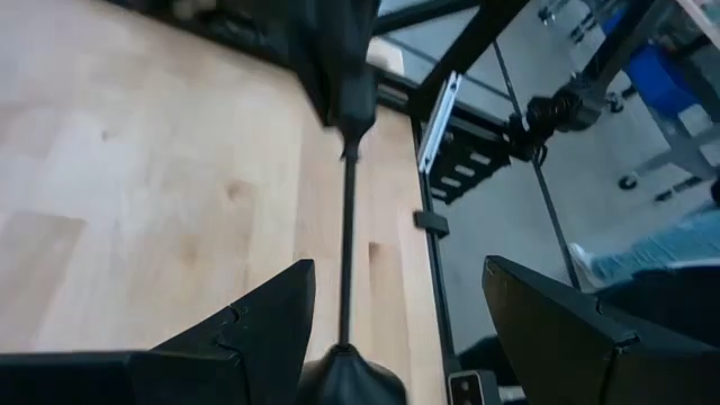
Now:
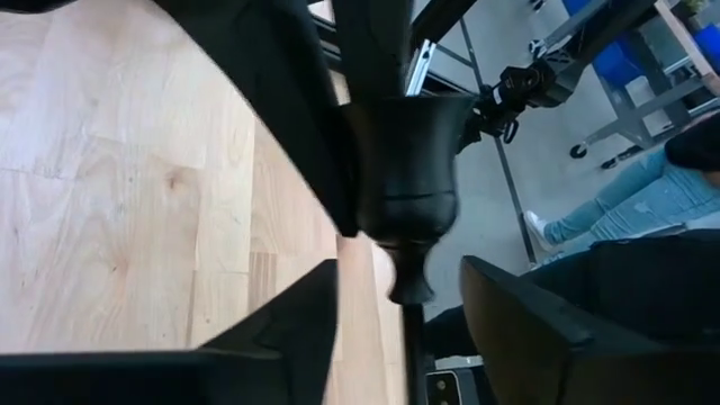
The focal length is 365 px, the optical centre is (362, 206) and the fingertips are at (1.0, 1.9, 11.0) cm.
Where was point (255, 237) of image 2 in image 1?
[299, 243]
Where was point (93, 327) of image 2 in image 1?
[169, 307]
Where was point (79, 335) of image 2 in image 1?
[158, 312]
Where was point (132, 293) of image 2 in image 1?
[198, 281]
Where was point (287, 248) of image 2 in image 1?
[325, 253]
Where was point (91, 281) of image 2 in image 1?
[167, 270]
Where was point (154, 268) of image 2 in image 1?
[216, 262]
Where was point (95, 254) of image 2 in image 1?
[171, 248]
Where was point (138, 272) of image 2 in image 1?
[204, 265]
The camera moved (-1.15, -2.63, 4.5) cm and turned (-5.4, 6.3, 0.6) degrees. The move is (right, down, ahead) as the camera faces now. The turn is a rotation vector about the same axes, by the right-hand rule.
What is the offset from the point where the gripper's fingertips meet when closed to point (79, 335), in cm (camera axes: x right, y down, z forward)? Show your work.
Same point in image 1: (158, 312)
Lens distortion: small
Corrected for the turn = (158, 312) rotated by (5.4, -6.3, -0.6) degrees = (108, 284)
Shift in y = 284 − 335 = -51 px
Pixels from centre = 284 − 206 = 78 px
Depth = (focal length × move down − pixels from centre × move ahead) ÷ shift = (365 × (-2.63) − 78 × 4.5) ÷ (-51) = (-959.95 − 351) ÷ (-51) = -1310.95 ÷ (-51) = 25.7 cm
Right of the camera ≈ -20.2 cm
Down from the camera ≈ 9.3 cm
Offset = (right, down, depth) − fingertips = (-20.2, 9.3, 25.7) − (1.0, 1.9, 11.0) = (-21.2, 7.4, 14.7) cm
Is that point where the fingertips would close? no
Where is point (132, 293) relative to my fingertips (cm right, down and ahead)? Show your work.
Same point in image 1: (198, 281)
Lens distortion: small
Corrected for the turn = (198, 281) rotated by (5.4, -6.3, -0.6) degrees = (151, 251)
Shift in y = 251 − 293 = -42 px
Pixels from centre = 251 − 206 = 45 px
Depth = (focal length × move down − pixels from centre × move ahead) ÷ shift = (365 × (-2.63) − 45 × 4.5) ÷ (-42) = (-959.95 − 202.5) ÷ (-42) = -1162.45 ÷ (-42) = 27.7 cm
Right of the camera ≈ -17.7 cm
Down from the camera ≈ 6.7 cm
Offset = (right, down, depth) − fingertips = (-17.7, 6.7, 27.7) − (1.0, 1.9, 11.0) = (-18.7, 4.8, 16.7) cm
Is that point where the fingertips would close? no
